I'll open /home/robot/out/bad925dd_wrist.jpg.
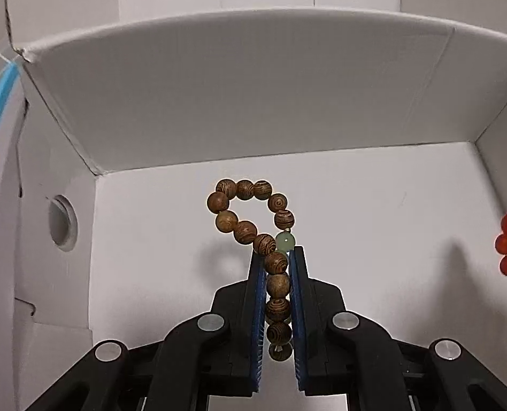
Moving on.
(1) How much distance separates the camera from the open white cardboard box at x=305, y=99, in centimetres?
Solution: Looks like 18.6 centimetres.
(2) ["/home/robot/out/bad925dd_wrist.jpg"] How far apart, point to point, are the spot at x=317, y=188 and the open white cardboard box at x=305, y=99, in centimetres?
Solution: About 6.6 centimetres apart.
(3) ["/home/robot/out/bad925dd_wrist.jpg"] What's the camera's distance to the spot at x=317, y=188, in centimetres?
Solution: The depth is 22.5 centimetres.
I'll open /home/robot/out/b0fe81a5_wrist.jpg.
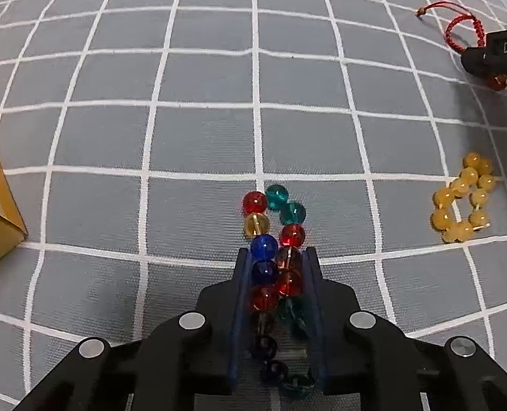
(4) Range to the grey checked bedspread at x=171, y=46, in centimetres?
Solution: Looks like 16.0 centimetres.
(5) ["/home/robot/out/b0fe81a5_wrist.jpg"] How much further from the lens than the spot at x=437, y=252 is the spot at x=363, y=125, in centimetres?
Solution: Looks like 2.1 centimetres.
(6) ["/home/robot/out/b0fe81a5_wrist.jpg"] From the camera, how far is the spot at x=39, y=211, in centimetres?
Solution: That's 12.5 centimetres.
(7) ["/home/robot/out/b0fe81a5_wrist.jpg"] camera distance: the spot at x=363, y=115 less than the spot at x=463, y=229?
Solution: no
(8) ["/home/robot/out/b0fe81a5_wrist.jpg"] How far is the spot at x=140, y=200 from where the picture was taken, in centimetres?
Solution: Estimated at 13.1 centimetres.
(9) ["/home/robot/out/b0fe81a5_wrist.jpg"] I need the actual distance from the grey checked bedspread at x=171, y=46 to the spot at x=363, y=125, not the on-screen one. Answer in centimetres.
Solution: Around 11.1 centimetres, point to point.
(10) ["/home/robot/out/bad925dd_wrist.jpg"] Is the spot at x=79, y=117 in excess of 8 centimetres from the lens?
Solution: yes
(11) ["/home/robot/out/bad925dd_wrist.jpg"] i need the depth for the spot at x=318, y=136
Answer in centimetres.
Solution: It's about 22.1 centimetres away.
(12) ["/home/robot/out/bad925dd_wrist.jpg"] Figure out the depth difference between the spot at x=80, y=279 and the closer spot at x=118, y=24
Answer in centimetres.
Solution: That's about 5.8 centimetres.
